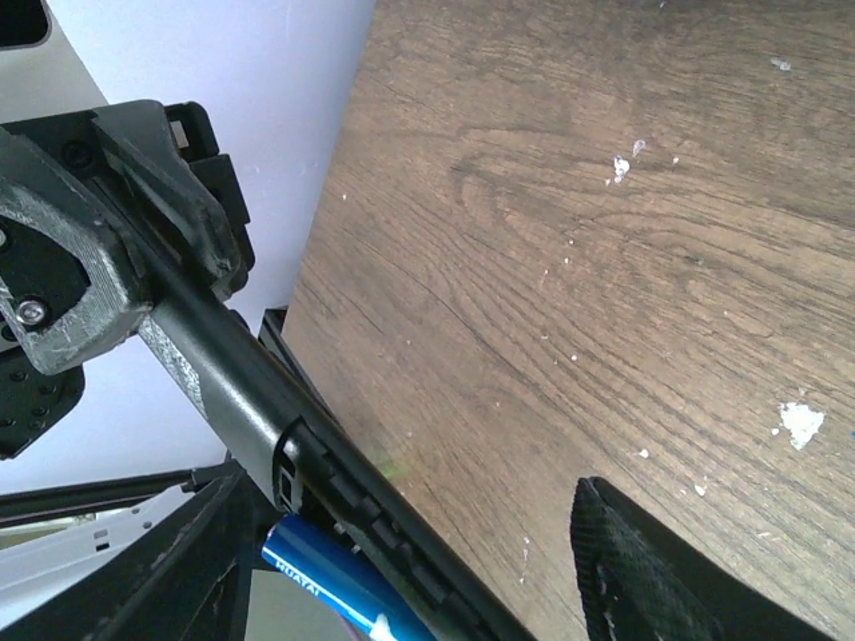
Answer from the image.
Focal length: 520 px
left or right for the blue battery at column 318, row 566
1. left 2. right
1.
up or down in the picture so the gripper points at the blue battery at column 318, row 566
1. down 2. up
1.
